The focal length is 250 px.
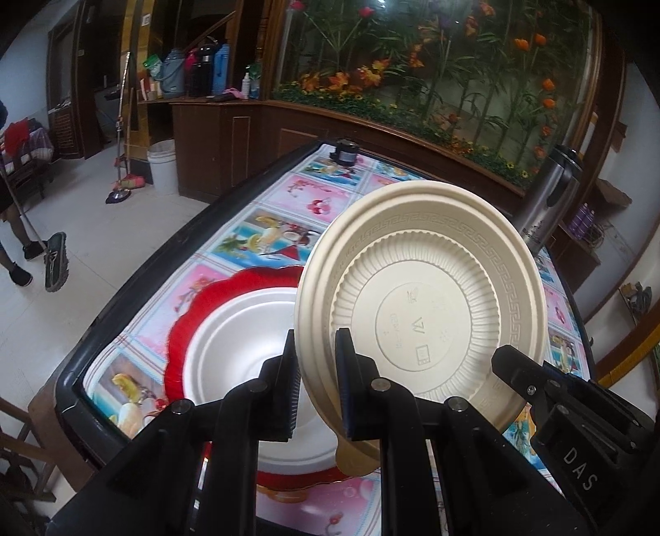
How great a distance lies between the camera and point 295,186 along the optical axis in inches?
18.65

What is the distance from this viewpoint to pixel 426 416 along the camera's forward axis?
0.066m

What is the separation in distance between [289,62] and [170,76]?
772 mm

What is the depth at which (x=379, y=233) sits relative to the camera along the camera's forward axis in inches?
5.50

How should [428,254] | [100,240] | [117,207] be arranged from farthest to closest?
[117,207] > [100,240] > [428,254]

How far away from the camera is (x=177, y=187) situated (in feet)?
5.332

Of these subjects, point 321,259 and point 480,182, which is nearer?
point 321,259

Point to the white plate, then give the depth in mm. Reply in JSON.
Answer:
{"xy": [243, 330], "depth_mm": 203}

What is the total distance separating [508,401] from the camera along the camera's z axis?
101mm

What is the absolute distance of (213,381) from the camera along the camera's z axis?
0.164 m

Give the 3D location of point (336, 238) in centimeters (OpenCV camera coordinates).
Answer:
(0.9, -1.5, 11.8)

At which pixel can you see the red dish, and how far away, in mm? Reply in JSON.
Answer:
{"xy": [186, 318], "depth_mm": 195}

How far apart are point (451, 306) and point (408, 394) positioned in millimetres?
101

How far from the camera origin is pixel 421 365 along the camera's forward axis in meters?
0.139

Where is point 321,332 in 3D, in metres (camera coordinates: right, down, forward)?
(0.002, 0.026, 0.105)

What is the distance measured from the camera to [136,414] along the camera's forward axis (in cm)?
15.6

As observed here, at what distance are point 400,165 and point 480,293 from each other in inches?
24.62

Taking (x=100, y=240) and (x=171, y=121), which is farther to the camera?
(x=171, y=121)

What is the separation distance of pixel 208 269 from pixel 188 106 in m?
1.472
